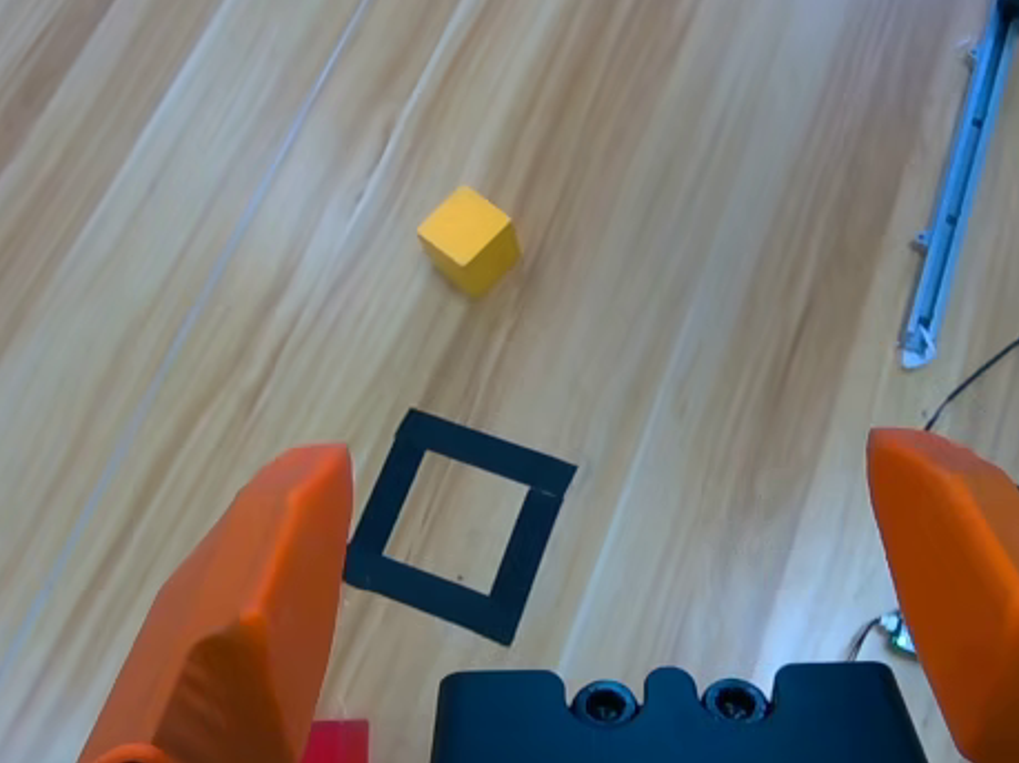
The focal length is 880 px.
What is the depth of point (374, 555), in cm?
46.9
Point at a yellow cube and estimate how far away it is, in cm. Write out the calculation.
Position in the image: (467, 236)
Edges: (437, 207), (503, 273)
Size in the image = √((503 − 437)² + (273 − 207)²) = 93 px
True size ≈ 5.2 cm
Distance from the camera = focal length × true size ÷ size in the image = 880 × 5.2 ÷ 93 = 49.2 cm
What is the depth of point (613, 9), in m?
0.574
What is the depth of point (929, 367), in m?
0.470
